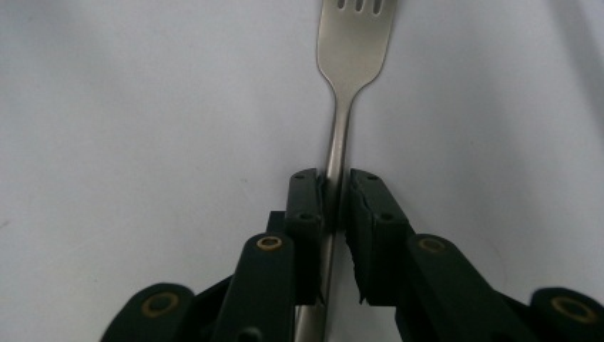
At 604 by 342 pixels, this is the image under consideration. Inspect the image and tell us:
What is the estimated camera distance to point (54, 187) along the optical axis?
106mm

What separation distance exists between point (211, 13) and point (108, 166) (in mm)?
62

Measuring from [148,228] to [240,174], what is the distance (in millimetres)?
37

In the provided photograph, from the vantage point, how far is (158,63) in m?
0.102

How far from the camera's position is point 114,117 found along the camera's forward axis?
10.3 cm

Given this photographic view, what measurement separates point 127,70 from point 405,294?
10.6cm

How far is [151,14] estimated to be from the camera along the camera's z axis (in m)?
0.100

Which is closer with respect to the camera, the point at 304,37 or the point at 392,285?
the point at 392,285

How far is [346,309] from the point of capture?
108mm

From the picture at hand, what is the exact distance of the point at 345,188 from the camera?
92 millimetres

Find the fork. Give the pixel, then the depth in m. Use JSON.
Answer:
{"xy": [353, 36], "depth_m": 0.100}

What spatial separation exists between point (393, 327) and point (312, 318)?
0.038 meters

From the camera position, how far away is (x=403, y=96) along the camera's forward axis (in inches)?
4.09

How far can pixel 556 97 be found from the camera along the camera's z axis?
0.105 m

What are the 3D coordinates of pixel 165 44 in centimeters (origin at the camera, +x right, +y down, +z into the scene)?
(-4.4, -4.2, 10.1)

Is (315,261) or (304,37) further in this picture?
(304,37)

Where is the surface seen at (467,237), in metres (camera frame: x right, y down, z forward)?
(0.060, 0.023, 0.110)
